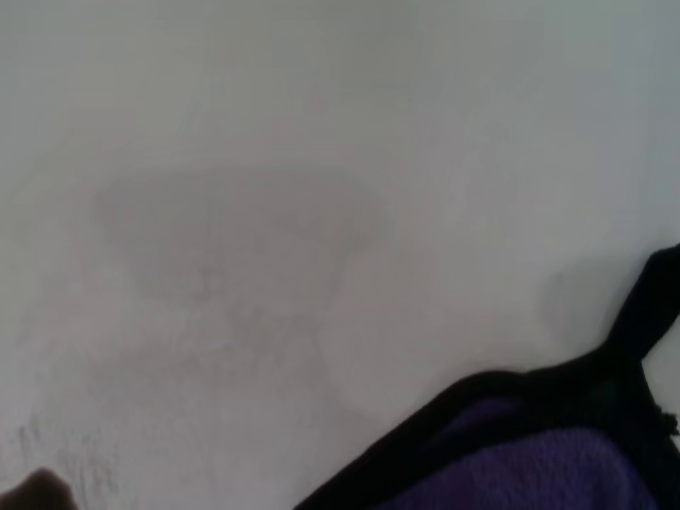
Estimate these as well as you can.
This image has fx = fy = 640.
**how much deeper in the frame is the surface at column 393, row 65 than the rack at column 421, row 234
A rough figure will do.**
This photo doesn't show any rack.

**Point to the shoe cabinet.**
I don't see the shoe cabinet anywhere in the frame.

